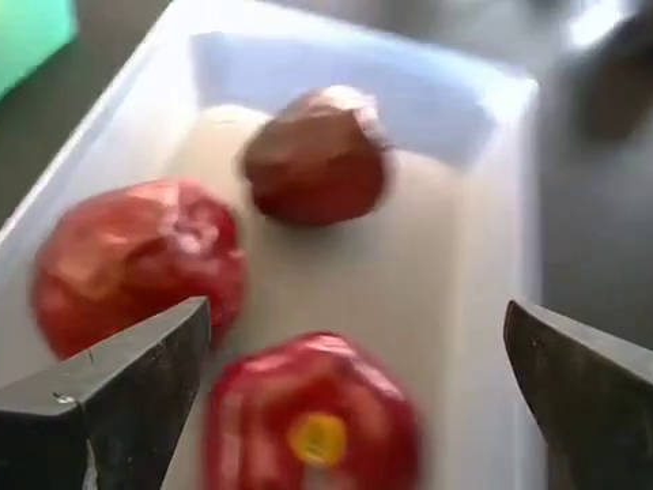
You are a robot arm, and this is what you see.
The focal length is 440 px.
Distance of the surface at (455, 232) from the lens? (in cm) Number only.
23.8
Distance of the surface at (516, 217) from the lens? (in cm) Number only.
20.0
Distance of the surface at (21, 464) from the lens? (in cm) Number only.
4.9
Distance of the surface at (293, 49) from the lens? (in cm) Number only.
23.7
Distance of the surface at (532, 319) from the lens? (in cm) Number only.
9.5
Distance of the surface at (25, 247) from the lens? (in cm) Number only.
14.0
